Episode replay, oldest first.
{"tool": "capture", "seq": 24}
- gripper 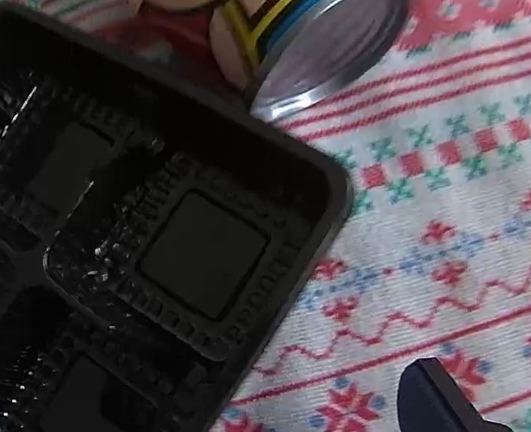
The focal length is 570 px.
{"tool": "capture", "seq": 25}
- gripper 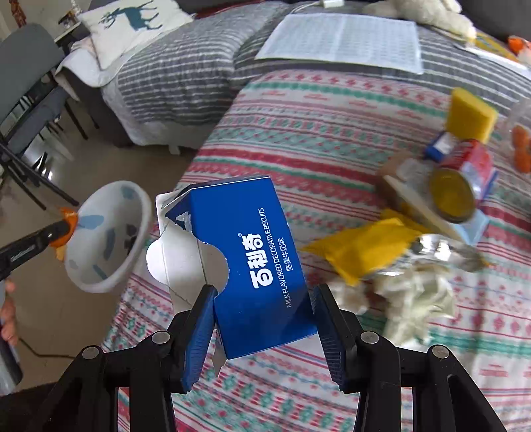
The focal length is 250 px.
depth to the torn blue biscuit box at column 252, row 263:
4.2 inches
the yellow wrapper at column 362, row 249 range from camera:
6.1 inches
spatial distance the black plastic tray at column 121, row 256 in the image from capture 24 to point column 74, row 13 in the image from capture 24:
3.5 inches
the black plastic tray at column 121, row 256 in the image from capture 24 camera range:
5.7 inches
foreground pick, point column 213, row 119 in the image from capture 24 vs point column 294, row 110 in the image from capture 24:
point column 213, row 119 in the image from capture 24
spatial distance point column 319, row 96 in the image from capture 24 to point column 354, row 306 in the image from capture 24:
2.3 inches
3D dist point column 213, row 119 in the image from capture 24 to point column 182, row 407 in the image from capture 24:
2.7 inches
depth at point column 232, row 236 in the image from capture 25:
4.3 inches
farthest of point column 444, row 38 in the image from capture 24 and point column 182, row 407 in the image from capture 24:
point column 444, row 38 in the image from capture 24
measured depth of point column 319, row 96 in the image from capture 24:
6.1 inches
